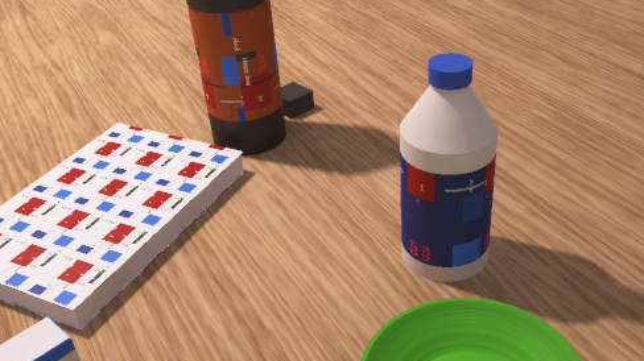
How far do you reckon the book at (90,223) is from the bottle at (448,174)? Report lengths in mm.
308 mm
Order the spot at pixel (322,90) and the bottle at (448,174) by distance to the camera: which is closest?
the bottle at (448,174)
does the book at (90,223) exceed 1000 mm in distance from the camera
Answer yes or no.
no
